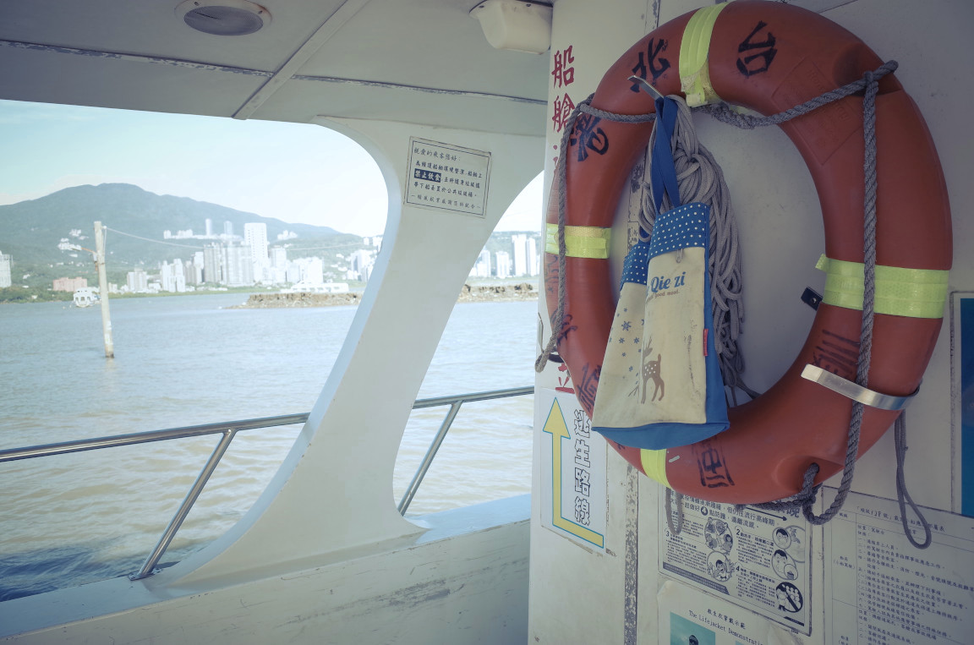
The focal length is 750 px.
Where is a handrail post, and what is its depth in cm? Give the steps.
Location: (185, 508)
Edge pixels: (140, 578), (234, 428)
Size in the image = √((234 - 140)² + (578 - 428)²) = 177 px
Real size ≈ 35.9 cm
Depth = focal length · real size / size in the image = 750 · 35.9 / 177 = 152.1 cm
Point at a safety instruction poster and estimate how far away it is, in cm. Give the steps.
Location: (571, 470)
Edge pixels: (555, 390), (585, 546)
Size in the image = √((585 - 555)² + (546 - 390)²) = 159 px
Real size ≈ 27.9 cm
Depth = focal length · real size / size in the image = 750 · 27.9 / 159 = 131.6 cm
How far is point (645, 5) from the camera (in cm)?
117.8
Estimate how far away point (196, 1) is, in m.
1.175
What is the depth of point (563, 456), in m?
1.336
